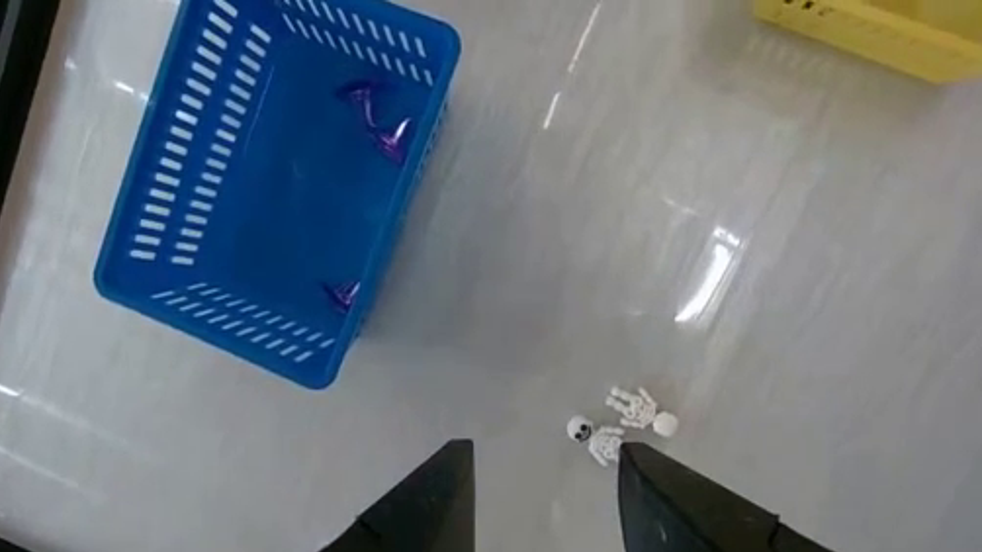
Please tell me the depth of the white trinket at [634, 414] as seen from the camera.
About 299 mm.
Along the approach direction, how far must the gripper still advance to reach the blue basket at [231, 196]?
About 220 mm.
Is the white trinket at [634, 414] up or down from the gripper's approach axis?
Down.
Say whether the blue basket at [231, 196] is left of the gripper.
Yes.
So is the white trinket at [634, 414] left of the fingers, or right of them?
Right.
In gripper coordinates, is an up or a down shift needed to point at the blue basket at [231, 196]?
Up.
